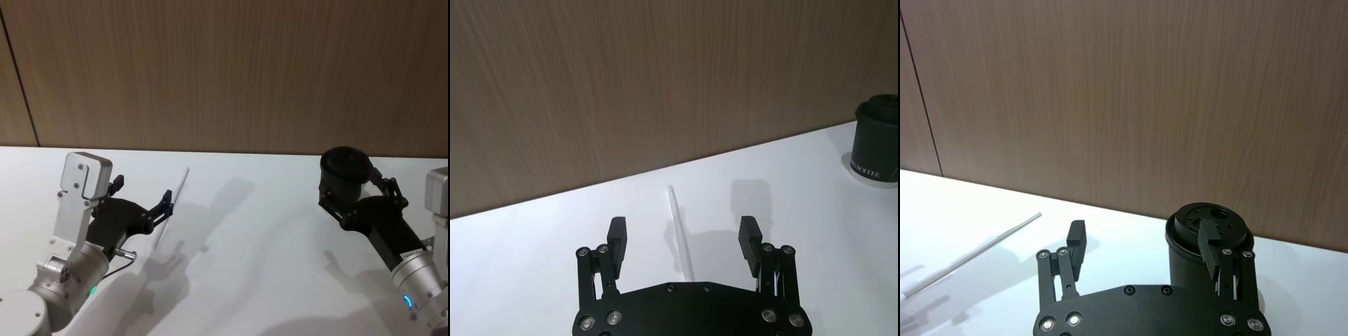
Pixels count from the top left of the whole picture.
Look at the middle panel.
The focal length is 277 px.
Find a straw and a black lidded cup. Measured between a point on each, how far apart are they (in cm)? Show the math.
Straw: at (680, 231), depth ≈ 32.9 cm
Black lidded cup: at (877, 150), depth ≈ 34.3 cm
Gap across the image ≈ 26.7 cm
Depth gap = 34.3 − 32.9 = 1.4 cm
Total distance = √(gap across the image² + depth gap²) = √(26.7² + 1.4²) = 26.7 cm
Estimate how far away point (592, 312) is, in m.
0.11
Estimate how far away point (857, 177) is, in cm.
38.4
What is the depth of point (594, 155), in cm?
40.3
